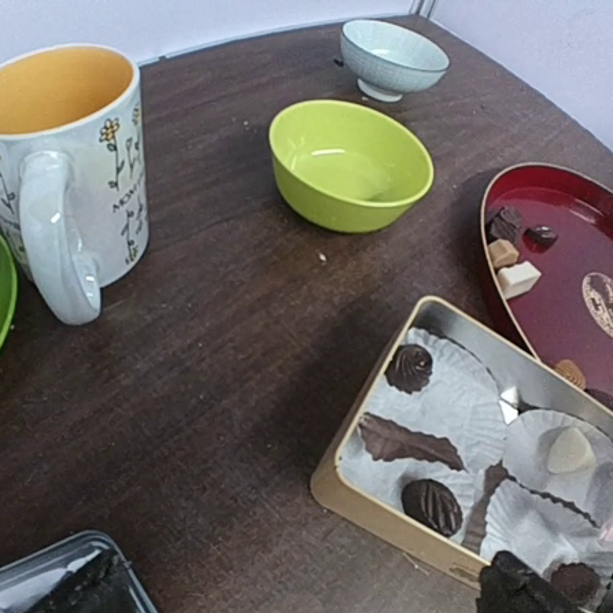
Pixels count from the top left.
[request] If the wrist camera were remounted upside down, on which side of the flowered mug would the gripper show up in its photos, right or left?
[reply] Left
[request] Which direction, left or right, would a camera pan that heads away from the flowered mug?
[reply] Right
